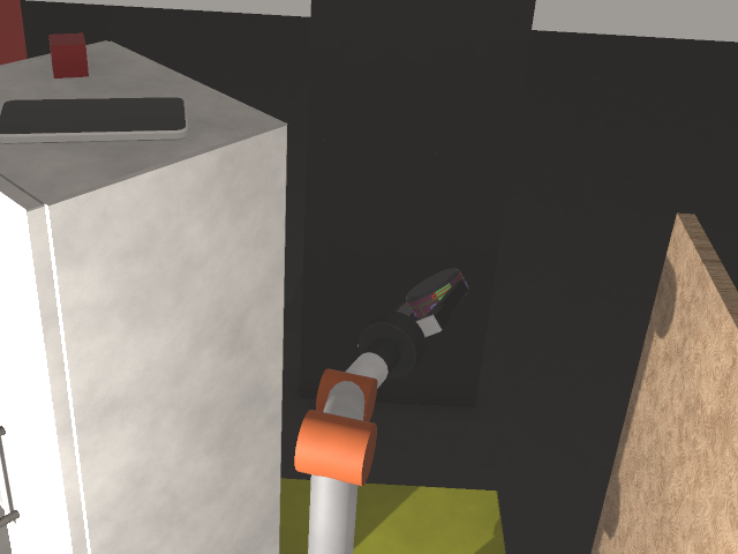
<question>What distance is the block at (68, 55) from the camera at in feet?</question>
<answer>3 feet</answer>
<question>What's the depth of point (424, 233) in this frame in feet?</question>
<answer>8 feet</answer>
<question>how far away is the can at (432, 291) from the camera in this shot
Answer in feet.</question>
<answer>4 feet</answer>
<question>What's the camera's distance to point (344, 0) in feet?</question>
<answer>7 feet</answer>
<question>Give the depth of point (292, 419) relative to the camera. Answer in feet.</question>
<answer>8 feet</answer>
